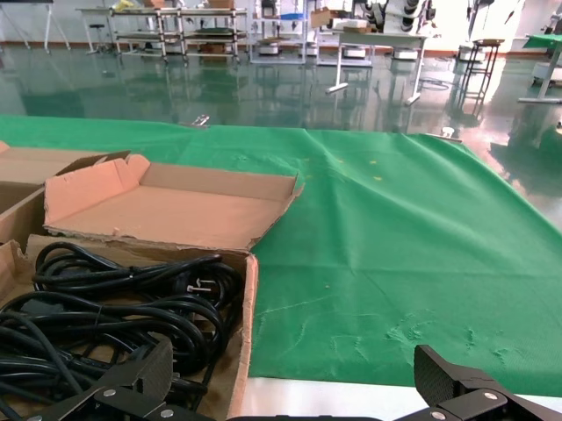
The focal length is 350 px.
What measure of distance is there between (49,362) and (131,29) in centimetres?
550.6

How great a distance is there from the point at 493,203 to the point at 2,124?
94.8 cm

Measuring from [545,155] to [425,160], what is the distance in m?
2.216

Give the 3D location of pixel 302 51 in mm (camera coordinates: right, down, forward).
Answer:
(243, -1981, 4215)

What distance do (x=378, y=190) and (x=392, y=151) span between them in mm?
155

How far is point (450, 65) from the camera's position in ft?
13.634

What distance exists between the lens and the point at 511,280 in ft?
1.120

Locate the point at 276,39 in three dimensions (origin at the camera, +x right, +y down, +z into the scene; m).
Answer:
(-0.082, -2.166, 4.278)

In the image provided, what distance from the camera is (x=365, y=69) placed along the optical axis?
4.025 m

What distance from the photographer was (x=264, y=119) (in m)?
2.839

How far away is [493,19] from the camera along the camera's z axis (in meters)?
3.674

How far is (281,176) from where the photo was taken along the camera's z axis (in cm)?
49.2

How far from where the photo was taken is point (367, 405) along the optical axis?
0.237 meters

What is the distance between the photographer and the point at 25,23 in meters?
4.787

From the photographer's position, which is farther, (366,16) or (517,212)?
(366,16)

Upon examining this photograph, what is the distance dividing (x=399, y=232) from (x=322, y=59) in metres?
4.359

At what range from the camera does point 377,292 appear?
32.8 centimetres

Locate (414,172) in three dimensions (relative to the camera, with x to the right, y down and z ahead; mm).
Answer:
(209, -63, 544)

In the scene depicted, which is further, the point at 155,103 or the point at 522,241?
the point at 155,103

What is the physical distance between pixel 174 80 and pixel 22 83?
5.279ft

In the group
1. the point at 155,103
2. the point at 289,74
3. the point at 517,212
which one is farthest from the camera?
the point at 289,74

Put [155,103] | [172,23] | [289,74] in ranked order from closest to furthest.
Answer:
[155,103] < [289,74] < [172,23]

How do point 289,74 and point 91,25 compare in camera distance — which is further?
point 91,25
